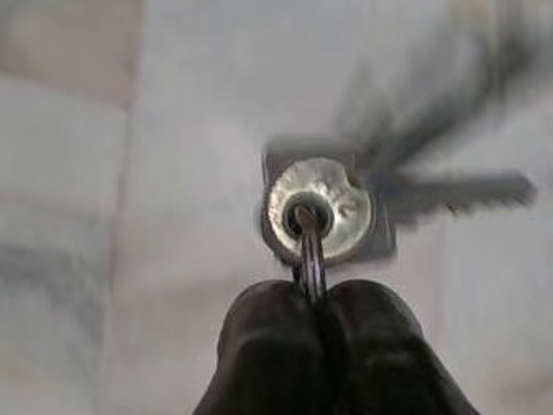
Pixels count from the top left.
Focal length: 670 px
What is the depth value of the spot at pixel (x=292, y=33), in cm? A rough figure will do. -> approx. 70 cm
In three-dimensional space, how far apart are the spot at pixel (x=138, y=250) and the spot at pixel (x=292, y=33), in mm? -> approx. 274 mm
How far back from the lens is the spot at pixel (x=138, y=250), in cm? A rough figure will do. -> approx. 67 cm
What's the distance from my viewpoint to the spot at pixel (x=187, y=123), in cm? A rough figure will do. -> approx. 69 cm
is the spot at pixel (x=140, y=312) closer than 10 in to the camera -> nope
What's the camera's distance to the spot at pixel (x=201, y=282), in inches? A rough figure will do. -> approx. 26 in
